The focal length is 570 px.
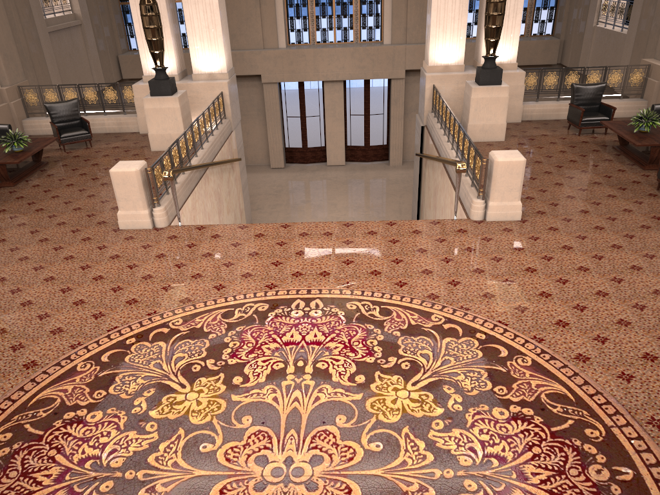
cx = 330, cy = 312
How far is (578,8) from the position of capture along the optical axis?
1598 centimetres

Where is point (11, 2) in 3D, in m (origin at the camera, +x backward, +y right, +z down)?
(-12.08, -6.78, -6.60)

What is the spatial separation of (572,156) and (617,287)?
4570 mm

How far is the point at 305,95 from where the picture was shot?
59.9 feet

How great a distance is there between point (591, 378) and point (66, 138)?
10217 millimetres

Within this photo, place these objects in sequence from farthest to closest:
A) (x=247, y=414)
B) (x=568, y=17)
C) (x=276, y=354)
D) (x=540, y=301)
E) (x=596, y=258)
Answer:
1. (x=568, y=17)
2. (x=596, y=258)
3. (x=540, y=301)
4. (x=276, y=354)
5. (x=247, y=414)

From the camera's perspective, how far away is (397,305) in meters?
5.73

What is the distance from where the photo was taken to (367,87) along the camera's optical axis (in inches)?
711

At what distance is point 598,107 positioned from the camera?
10758 millimetres

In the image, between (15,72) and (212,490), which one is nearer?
(212,490)

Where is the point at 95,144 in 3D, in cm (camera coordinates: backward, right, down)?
(-1137, -469, -338)

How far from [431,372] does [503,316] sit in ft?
3.79

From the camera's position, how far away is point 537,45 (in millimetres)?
16923

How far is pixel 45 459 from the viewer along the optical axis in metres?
4.10

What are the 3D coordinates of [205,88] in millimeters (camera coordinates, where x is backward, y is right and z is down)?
(-11437, -2499, -4513)

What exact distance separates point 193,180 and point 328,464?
6239 mm

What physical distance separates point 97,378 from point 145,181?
11.4 ft

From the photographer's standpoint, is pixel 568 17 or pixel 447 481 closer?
pixel 447 481

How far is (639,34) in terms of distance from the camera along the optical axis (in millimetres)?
12689

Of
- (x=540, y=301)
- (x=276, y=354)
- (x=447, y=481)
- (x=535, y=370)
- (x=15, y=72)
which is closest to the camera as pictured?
(x=447, y=481)

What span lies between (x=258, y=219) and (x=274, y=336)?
10.6m

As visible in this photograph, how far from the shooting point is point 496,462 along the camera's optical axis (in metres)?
3.92

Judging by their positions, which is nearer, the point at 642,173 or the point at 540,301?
the point at 540,301
